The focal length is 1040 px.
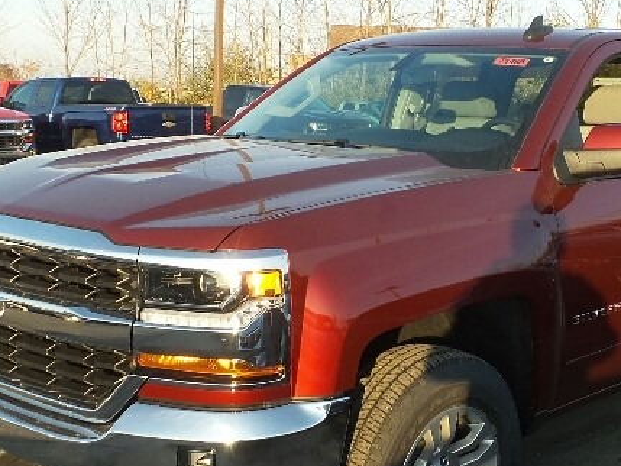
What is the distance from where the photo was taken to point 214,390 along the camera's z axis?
2943 millimetres

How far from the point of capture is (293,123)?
15.3ft

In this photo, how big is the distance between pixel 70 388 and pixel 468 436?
131 cm

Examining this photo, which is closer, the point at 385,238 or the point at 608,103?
the point at 385,238

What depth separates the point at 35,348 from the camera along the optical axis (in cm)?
331

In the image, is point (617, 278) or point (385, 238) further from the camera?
point (617, 278)

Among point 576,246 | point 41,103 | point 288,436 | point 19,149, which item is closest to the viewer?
point 288,436

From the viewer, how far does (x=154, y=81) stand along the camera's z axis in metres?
30.6

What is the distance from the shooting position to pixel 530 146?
3.86 m

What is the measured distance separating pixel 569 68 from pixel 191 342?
209 centimetres

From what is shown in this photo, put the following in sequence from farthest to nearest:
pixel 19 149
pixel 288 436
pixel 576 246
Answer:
pixel 19 149 → pixel 576 246 → pixel 288 436

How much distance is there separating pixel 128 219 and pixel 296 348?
2.04ft

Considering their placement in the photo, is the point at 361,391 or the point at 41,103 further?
the point at 41,103

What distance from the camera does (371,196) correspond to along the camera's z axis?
331 cm

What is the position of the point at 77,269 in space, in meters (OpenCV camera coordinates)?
(-0.68, 0.11, 3.14)

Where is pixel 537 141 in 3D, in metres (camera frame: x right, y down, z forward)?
(0.86, -0.35, 3.88)

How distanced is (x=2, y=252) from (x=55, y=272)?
30 cm

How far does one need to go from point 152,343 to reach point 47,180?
0.93 meters

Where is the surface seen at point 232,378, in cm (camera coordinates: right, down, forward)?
(-21, 40, 294)

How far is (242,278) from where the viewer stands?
2922 millimetres

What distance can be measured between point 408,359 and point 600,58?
1.76 metres

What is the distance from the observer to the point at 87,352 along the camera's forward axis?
315cm

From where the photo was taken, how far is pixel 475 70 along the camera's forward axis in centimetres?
441
